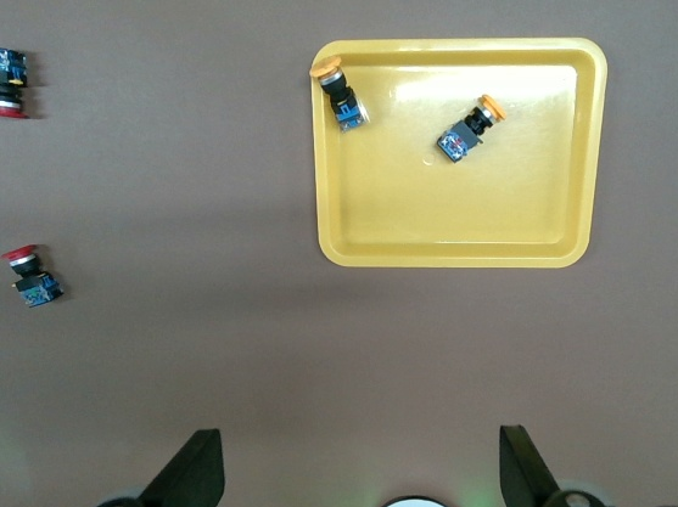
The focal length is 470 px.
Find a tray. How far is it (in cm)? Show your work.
Pixel: (396, 204)
Endpoints: (315, 152), (597, 152)
Span in the image = 597 - 315 = 282 px
Physical span: about 33.0 cm
Distance from the camera = focal length * physical span / span in the image = 470 * 33.0 / 282 = 55.0 cm
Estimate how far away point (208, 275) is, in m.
0.636
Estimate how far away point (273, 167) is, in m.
0.592
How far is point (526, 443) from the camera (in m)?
0.134
